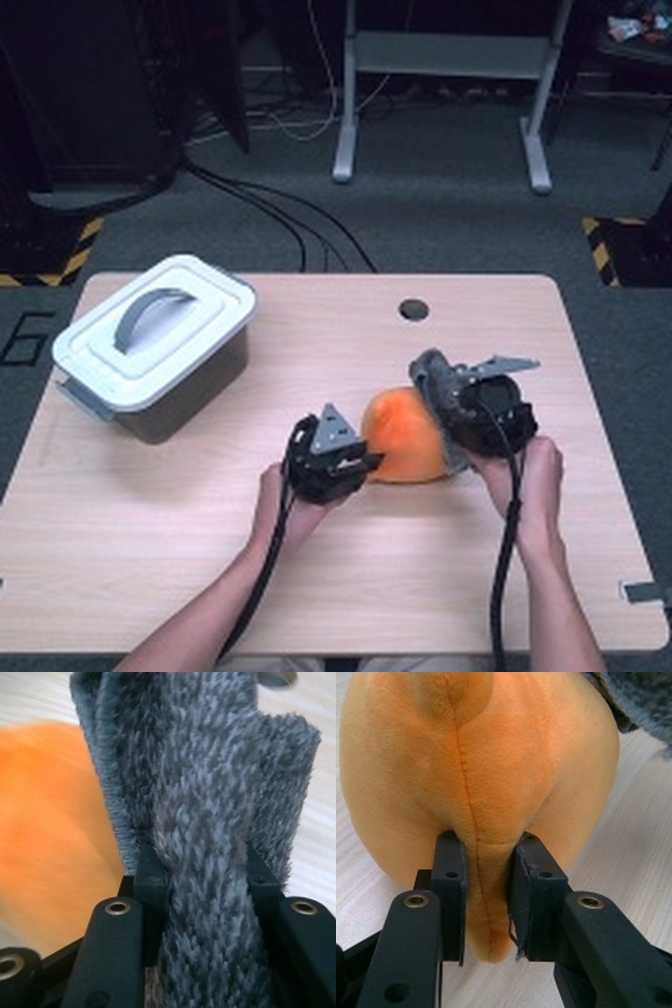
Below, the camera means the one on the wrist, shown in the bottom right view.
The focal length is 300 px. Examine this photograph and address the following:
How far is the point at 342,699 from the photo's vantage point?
0.27m

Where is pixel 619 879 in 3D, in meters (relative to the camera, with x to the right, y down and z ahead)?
(0.065, 0.023, 0.184)

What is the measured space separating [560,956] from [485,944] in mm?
32

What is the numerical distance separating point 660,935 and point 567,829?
94 mm

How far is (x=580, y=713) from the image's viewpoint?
99 mm

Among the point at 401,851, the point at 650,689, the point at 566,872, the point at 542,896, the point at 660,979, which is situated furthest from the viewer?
the point at 566,872

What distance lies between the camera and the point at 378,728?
0.08m

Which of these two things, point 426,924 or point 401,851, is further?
point 401,851

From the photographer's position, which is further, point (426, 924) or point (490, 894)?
point (490, 894)

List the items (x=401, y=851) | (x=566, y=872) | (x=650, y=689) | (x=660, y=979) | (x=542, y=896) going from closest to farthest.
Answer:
1. (x=660, y=979)
2. (x=542, y=896)
3. (x=401, y=851)
4. (x=650, y=689)
5. (x=566, y=872)

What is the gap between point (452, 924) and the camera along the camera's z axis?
0.247ft

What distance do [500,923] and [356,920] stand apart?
0.284 ft

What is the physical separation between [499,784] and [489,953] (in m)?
0.06

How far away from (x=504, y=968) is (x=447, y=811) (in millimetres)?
91

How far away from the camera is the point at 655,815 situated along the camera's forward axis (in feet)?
0.73

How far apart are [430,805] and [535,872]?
0.03m

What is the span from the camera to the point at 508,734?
79 millimetres

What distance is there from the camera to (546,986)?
14.1 cm

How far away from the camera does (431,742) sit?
0.245 ft

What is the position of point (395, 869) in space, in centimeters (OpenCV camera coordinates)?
(-4.2, 1.2, 11.2)

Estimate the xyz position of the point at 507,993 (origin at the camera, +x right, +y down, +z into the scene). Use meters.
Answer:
(0.001, 0.068, 0.136)

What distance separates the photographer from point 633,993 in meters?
0.05

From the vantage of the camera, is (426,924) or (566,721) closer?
(426,924)
